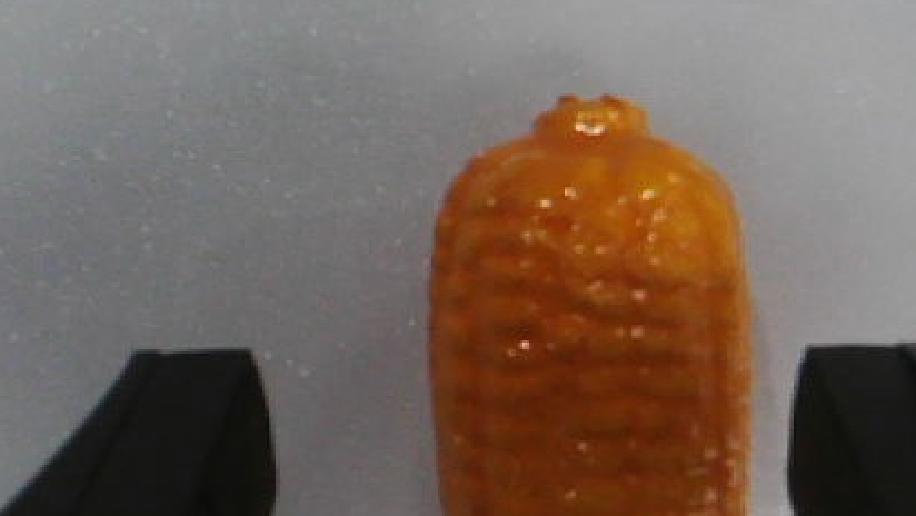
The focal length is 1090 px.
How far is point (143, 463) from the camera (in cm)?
9.3
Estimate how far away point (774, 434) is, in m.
0.174
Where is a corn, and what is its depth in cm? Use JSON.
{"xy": [588, 343], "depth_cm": 13.1}
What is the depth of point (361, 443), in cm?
17.3
